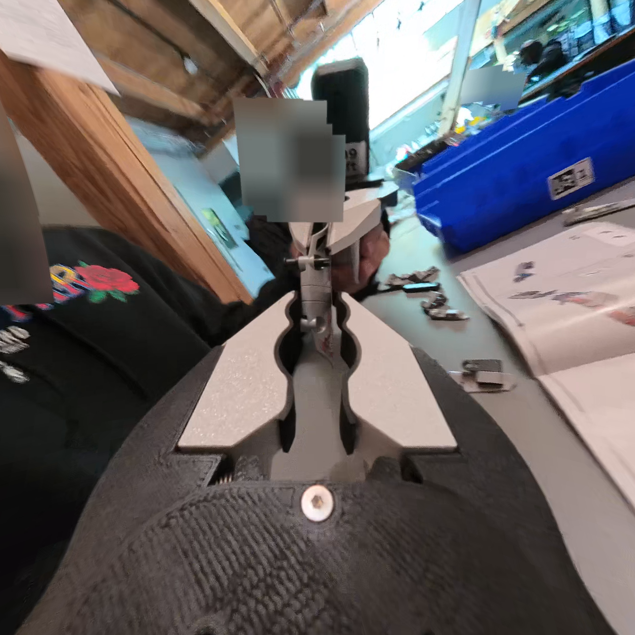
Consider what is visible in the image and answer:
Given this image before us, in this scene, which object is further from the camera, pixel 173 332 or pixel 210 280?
pixel 210 280

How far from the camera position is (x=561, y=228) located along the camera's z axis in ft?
0.97

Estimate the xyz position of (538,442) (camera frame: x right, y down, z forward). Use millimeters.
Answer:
(113, 63, 136)

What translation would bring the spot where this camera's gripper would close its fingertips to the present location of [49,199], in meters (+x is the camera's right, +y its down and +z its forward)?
(-1.373, -0.589, 1.210)

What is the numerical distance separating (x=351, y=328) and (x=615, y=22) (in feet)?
15.61

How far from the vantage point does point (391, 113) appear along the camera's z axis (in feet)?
15.73

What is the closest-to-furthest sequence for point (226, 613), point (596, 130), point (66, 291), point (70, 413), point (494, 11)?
point (226, 613), point (70, 413), point (66, 291), point (596, 130), point (494, 11)

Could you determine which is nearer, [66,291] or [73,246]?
[66,291]

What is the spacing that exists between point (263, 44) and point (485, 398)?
556.2 centimetres

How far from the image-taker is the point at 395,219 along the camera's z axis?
84.8cm

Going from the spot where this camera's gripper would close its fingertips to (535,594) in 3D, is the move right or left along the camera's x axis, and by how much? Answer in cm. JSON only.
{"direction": "right", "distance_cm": 3.2}

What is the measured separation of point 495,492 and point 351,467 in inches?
5.60

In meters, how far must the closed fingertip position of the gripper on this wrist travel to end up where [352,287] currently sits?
0.12

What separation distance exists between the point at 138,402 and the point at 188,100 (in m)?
5.37

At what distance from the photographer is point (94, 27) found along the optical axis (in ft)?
8.19

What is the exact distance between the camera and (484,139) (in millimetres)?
674

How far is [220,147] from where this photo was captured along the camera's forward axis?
466.2 cm

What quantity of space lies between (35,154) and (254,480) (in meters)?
3.10

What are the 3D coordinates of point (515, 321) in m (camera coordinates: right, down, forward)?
(0.134, 0.003, 0.181)

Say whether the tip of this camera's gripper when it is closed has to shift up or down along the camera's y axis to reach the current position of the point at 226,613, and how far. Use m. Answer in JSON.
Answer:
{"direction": "down", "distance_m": 0.057}

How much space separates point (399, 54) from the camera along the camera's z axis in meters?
4.48

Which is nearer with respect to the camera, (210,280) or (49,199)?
(210,280)

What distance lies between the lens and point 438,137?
3.846 ft

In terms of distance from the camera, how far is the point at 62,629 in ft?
0.12

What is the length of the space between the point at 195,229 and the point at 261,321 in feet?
2.80

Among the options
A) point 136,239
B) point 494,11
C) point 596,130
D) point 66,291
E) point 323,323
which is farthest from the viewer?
point 494,11

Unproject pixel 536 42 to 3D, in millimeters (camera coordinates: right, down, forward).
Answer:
(2558, -3202, 3105)
